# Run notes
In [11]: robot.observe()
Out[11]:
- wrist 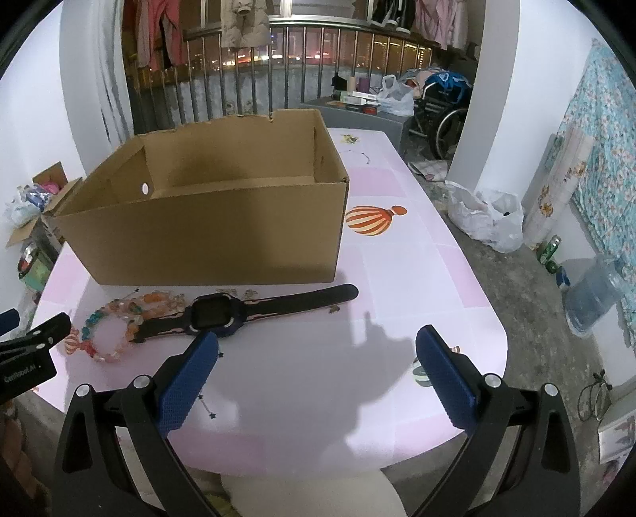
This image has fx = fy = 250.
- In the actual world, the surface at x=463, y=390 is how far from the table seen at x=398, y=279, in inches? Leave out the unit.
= 7.2
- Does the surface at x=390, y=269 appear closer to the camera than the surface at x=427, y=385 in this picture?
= no
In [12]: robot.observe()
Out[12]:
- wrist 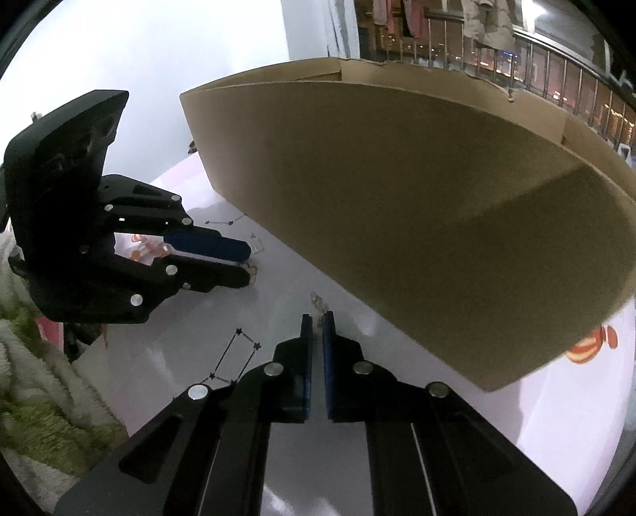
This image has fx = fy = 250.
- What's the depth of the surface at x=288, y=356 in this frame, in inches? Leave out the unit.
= 3.4
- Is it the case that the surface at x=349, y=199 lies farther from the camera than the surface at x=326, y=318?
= no
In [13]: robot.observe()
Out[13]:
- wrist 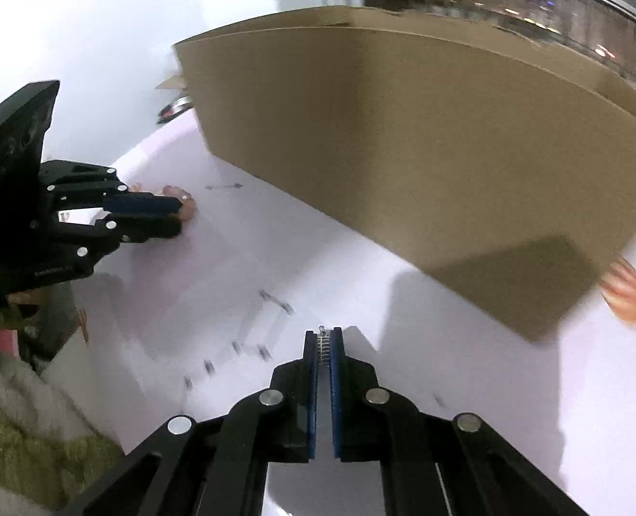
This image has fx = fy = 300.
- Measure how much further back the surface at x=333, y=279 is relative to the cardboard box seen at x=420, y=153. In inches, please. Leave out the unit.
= 2.0
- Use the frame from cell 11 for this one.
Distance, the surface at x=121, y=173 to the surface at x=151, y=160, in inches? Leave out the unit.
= 3.0
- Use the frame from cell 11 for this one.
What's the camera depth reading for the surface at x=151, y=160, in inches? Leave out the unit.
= 12.4
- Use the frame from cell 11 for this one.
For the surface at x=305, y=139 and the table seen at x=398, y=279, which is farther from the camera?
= surface at x=305, y=139
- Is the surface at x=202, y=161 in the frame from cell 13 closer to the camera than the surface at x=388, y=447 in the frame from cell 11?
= no
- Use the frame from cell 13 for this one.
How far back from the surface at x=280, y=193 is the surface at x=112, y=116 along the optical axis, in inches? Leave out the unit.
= 33.2
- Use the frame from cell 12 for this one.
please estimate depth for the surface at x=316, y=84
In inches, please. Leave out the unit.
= 2.3
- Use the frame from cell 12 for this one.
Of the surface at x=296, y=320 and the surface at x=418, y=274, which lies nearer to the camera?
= surface at x=418, y=274
